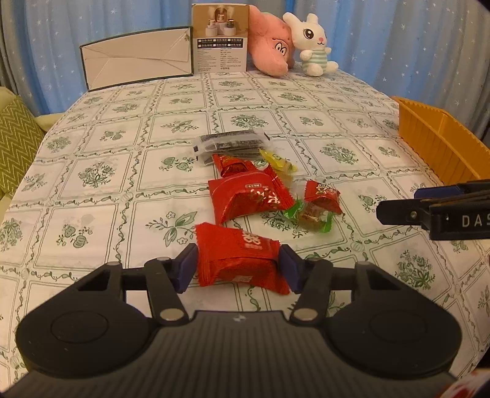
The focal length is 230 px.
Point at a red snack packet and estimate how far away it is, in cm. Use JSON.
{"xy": [232, 254], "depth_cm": 13.2}
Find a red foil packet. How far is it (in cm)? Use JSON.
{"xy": [322, 195], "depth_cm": 19.9}
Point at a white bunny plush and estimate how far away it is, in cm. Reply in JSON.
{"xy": [308, 35], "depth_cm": 45.3}
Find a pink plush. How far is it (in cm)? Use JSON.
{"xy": [271, 49], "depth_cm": 47.8}
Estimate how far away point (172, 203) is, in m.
0.205
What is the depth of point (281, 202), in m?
0.186
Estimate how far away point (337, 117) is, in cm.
35.7
